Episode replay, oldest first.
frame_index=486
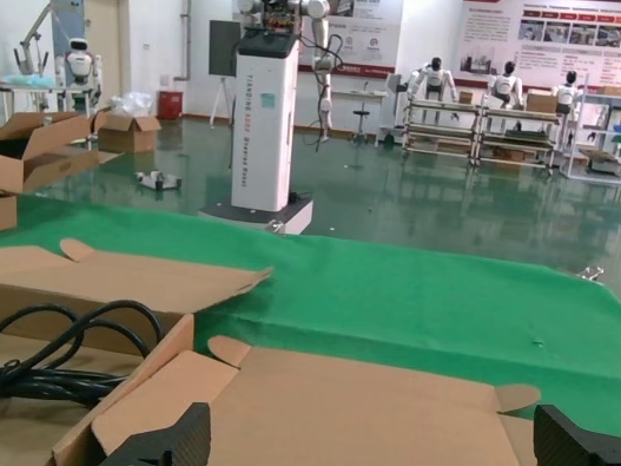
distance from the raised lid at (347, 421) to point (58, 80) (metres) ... 5.48
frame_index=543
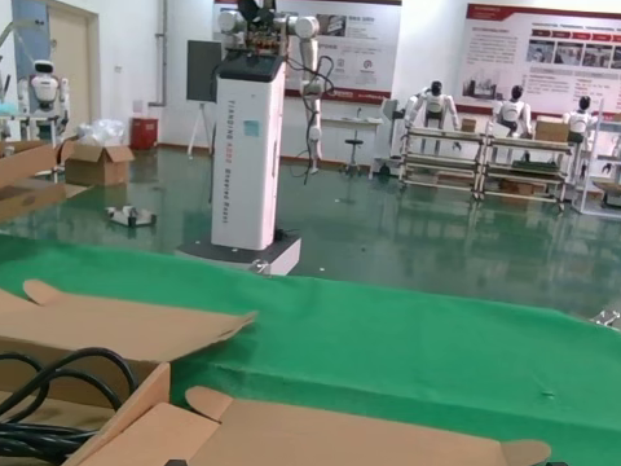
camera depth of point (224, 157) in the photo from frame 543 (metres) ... 2.57
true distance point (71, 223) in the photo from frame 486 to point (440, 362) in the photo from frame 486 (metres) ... 0.63
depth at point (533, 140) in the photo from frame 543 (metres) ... 5.78
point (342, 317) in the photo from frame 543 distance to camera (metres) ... 0.68
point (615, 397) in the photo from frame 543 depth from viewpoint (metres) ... 0.53
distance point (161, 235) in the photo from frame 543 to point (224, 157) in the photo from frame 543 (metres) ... 1.46
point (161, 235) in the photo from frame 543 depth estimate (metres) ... 3.81
